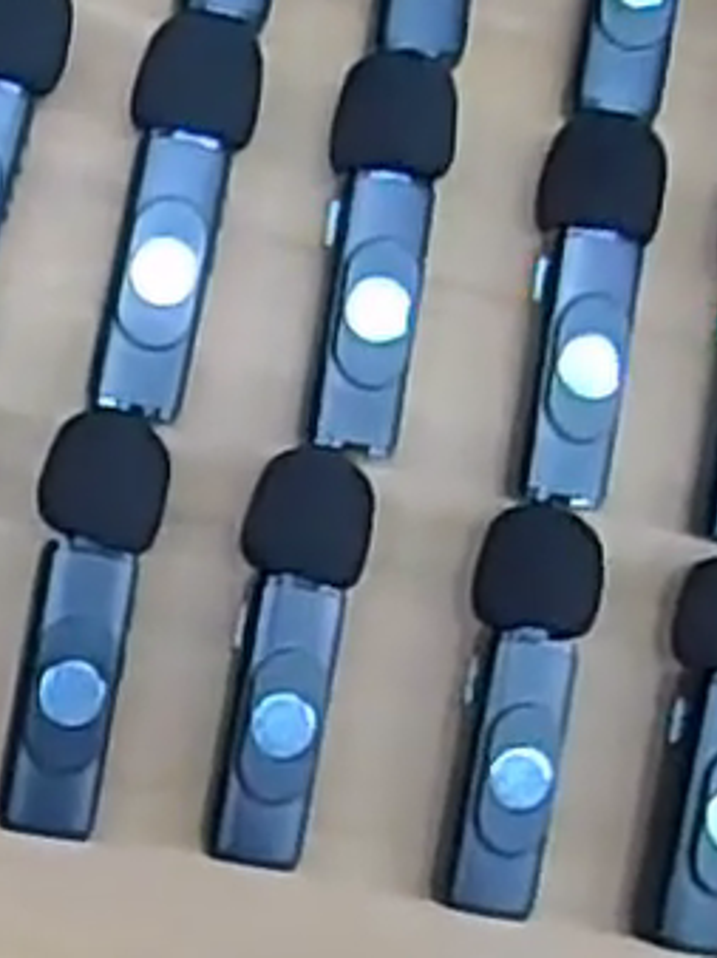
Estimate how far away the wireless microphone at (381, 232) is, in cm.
28.6
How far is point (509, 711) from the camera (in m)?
0.276
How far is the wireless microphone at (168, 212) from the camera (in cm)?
28.1
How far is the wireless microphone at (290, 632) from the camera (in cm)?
28.1
